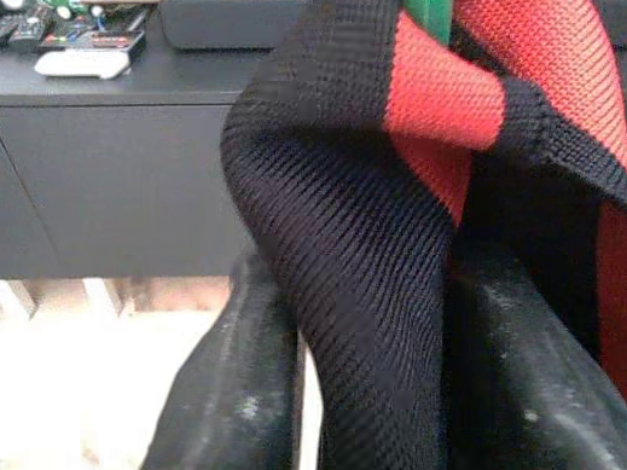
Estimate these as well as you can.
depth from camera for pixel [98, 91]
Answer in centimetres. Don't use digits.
sixty-one centimetres
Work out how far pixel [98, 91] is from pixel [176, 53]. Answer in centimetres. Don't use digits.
fifteen centimetres
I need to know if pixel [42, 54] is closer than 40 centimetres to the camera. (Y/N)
N
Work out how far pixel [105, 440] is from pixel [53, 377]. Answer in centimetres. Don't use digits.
eighteen centimetres
